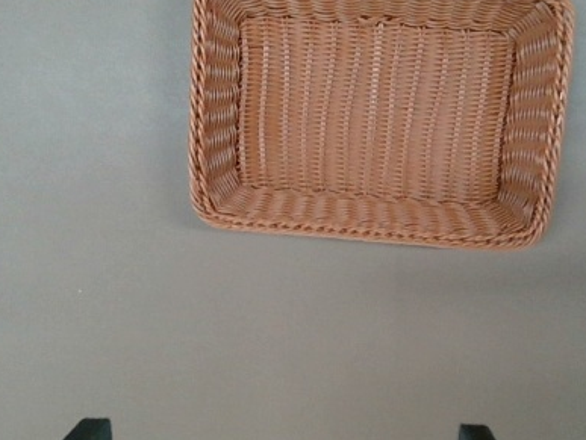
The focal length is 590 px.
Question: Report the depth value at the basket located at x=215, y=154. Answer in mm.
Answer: Around 580 millimetres.

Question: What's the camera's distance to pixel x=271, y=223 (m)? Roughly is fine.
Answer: Around 0.57 metres.

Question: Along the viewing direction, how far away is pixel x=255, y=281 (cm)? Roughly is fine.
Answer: Around 64 centimetres.

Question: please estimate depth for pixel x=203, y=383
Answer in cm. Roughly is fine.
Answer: Around 66 centimetres.

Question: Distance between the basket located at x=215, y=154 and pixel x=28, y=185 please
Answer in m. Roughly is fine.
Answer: Around 0.21 metres.

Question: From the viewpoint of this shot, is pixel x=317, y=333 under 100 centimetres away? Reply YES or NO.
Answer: YES.

